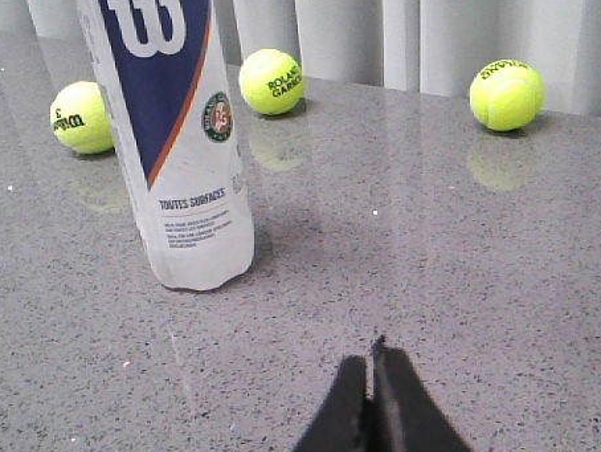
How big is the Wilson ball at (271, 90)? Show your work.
Actual span: about 6.7 cm
Edges: (271, 49), (271, 114)
Span in pixels = 114 - 49 = 65 px
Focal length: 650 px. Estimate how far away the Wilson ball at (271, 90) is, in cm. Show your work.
Distance from the camera = focal length * actual span / span in pixels = 650 * 6.7 / 65 = 67.0 cm
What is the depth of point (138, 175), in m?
0.380
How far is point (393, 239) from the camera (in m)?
0.478
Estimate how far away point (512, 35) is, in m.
0.691
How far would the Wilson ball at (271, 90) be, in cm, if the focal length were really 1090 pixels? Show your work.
Distance from the camera = focal length * actual span / span in pixels = 1090 * 6.7 / 65 = 112.4 cm
